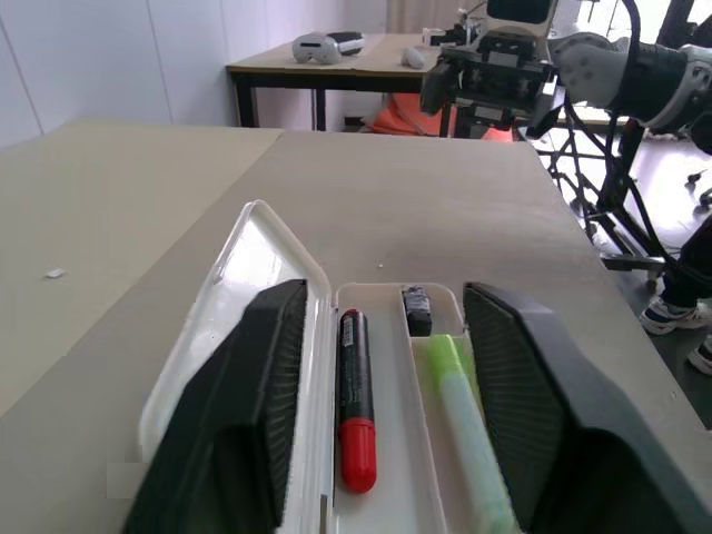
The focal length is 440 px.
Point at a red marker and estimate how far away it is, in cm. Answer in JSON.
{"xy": [357, 428], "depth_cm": 21.6}
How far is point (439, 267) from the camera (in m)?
0.39
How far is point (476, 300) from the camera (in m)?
0.10
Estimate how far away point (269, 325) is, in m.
0.07
